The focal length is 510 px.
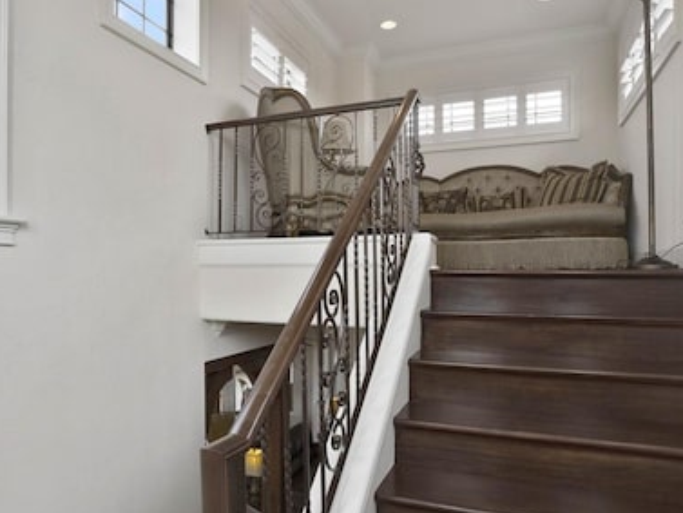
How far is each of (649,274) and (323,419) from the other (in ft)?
5.27

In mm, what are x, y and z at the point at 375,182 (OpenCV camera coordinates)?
(132, -300, 2083)

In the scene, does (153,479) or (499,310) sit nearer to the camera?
(499,310)

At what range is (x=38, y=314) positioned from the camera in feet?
7.35

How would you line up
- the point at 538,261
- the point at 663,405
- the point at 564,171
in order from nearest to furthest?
the point at 663,405
the point at 538,261
the point at 564,171

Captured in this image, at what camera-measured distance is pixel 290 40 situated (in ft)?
15.7

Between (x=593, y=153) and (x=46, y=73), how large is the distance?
4.95 m

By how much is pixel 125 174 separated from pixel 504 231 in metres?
2.91

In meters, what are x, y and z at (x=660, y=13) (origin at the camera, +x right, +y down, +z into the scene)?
(2.08, -1.60, 3.53)

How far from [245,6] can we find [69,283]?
2.75 meters

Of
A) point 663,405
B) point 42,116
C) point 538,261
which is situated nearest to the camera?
point 663,405

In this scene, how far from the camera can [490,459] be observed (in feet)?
5.86

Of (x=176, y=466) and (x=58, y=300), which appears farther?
(x=176, y=466)

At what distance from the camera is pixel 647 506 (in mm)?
1615

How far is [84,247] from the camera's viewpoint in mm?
2488

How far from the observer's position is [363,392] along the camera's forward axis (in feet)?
6.26

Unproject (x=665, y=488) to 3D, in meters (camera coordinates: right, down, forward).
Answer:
(1.00, 0.72, 1.63)

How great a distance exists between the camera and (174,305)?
312 centimetres

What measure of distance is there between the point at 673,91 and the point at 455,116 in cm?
283

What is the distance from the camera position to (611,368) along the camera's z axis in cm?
202

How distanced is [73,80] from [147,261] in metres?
1.03

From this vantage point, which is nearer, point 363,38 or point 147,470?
point 147,470

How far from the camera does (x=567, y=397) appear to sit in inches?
76.4
